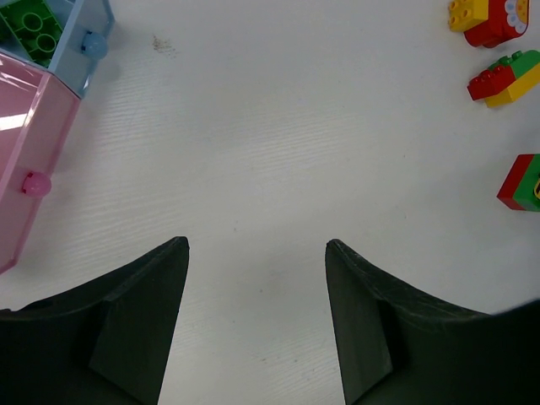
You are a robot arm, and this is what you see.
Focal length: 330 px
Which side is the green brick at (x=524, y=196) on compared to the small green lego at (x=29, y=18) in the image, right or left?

Right.

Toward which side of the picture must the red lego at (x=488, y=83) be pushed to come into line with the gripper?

Left.

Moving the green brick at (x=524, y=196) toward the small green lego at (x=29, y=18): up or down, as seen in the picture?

Up.

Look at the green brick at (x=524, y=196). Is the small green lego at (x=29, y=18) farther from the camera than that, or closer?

Closer.

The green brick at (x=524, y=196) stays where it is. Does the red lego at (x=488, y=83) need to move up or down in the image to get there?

Down.

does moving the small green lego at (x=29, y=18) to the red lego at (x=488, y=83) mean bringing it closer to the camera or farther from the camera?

Farther.

